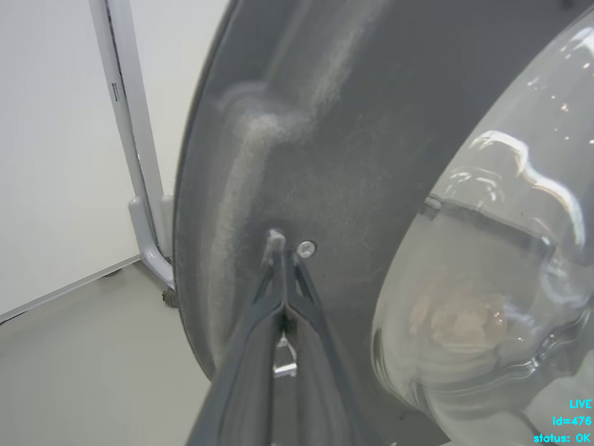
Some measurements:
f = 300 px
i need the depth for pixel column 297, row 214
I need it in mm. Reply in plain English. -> Its depth is about 113 mm.
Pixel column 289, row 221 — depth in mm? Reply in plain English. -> I'd estimate 113 mm.
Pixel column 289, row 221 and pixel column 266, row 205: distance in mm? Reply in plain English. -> 11 mm
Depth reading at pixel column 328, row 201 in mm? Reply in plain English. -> It's 116 mm away.
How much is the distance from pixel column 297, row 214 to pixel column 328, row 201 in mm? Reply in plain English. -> About 13 mm apart.
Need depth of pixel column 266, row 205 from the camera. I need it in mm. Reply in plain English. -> 108 mm or so.
